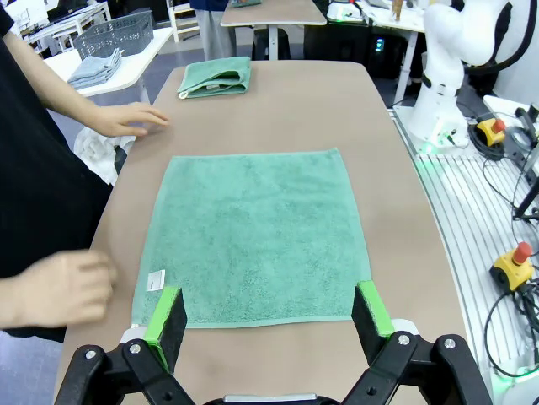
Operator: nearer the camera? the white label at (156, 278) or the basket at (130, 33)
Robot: the white label
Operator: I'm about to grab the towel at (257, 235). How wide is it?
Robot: 13.8 inches
